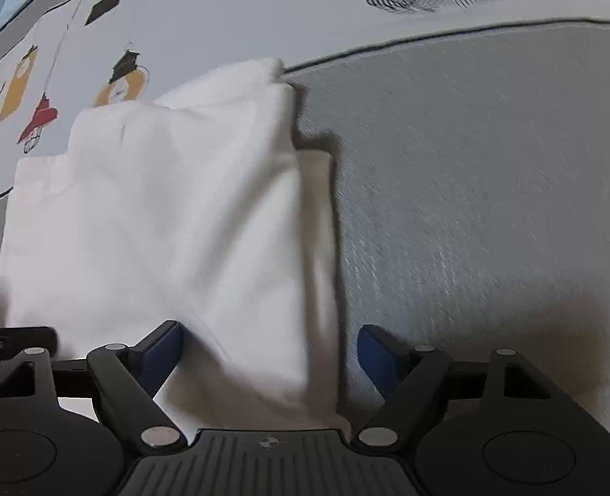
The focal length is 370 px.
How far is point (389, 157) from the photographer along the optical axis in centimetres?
17.5

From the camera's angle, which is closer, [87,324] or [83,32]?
[87,324]

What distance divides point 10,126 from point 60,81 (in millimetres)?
106

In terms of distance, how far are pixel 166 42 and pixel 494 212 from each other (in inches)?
10.58

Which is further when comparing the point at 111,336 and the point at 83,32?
the point at 83,32

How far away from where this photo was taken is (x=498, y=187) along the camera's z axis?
155 millimetres

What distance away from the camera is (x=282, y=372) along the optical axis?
0.133 m

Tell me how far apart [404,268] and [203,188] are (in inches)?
3.67

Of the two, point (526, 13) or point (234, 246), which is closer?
point (234, 246)

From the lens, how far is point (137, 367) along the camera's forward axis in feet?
0.322

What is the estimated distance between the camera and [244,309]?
0.137 metres

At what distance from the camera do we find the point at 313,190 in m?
0.177

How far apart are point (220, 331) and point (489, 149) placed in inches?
5.81

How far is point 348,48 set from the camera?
0.197m

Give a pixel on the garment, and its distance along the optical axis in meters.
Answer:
[175,228], 0.149 meters

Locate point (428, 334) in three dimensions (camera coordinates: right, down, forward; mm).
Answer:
(54, 37, 151)

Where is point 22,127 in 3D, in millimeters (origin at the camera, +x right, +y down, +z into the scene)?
(-318, -138, 315)

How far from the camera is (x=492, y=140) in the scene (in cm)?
16.0
